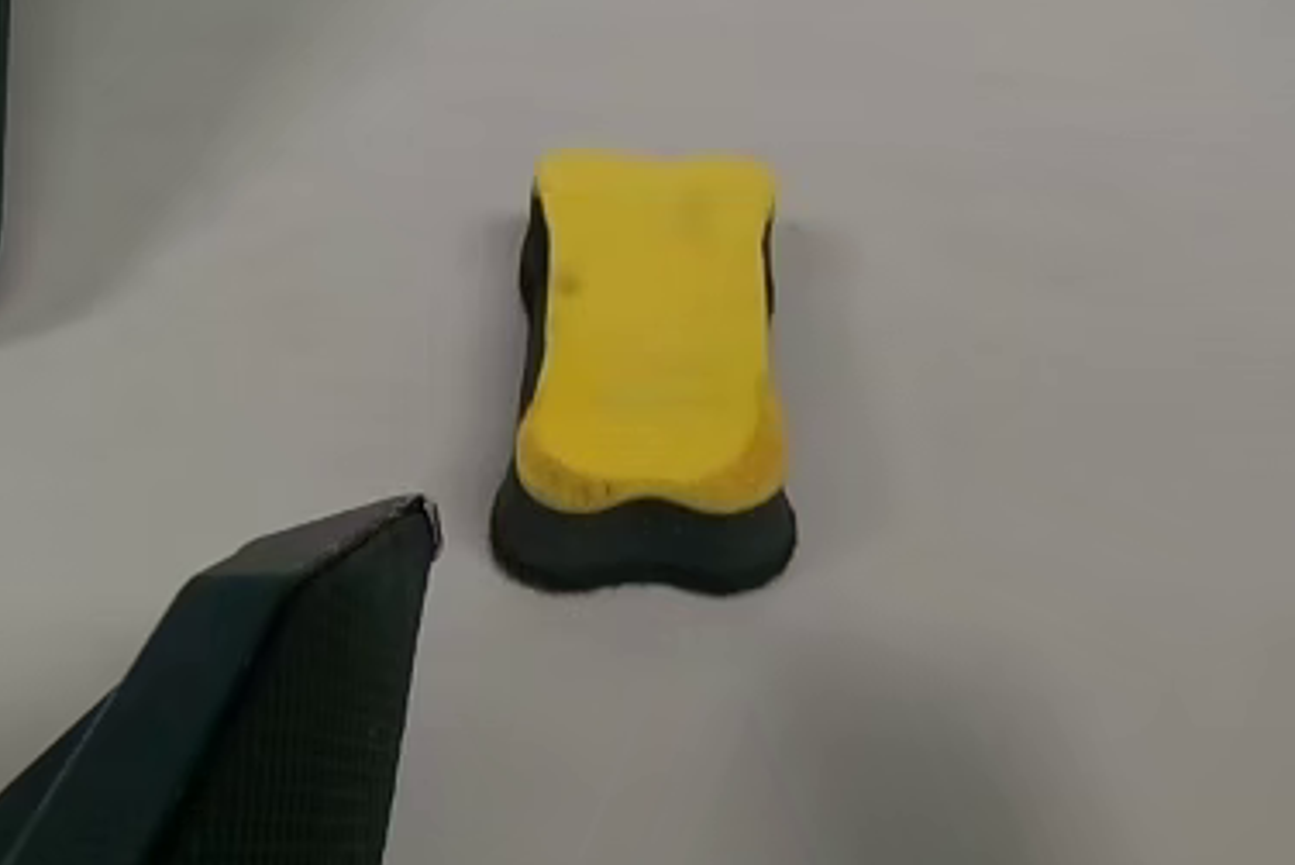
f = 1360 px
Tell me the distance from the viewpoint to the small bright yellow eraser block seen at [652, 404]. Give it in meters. about 0.163 m
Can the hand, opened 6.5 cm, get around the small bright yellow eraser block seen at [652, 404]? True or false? true
